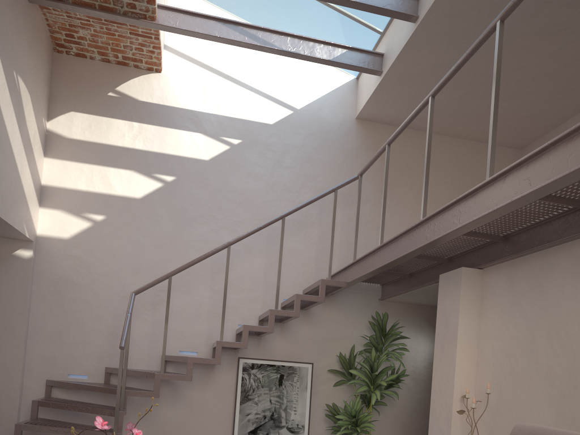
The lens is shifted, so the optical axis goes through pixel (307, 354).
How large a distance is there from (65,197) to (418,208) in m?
4.21

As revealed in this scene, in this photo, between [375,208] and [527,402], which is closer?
[527,402]

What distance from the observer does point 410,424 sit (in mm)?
6534

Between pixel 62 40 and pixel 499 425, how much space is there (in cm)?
590

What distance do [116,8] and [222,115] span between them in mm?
1501

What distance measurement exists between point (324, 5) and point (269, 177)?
6.06 feet

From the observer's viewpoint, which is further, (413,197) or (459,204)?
(413,197)

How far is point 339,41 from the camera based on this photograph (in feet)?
19.3

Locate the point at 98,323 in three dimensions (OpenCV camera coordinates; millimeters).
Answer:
(-2331, -346, 5738)

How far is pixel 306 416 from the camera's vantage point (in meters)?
6.08

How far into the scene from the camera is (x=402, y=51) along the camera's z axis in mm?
5004

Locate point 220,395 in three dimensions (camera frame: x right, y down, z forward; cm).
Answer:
(-102, 48, 602)

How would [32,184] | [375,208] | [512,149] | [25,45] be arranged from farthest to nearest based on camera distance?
1. [512,149]
2. [375,208]
3. [32,184]
4. [25,45]

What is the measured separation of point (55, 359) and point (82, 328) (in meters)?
0.44

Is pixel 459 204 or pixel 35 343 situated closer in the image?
pixel 459 204

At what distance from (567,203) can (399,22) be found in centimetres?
325

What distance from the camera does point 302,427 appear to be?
6063 millimetres

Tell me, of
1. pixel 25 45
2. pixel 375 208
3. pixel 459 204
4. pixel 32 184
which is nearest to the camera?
pixel 459 204

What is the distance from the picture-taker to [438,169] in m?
6.65

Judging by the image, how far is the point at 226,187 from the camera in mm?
6055

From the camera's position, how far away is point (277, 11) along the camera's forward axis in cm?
577

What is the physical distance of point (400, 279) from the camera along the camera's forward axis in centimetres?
587

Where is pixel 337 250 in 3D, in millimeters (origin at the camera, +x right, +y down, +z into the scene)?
(369, -1286, 6344)
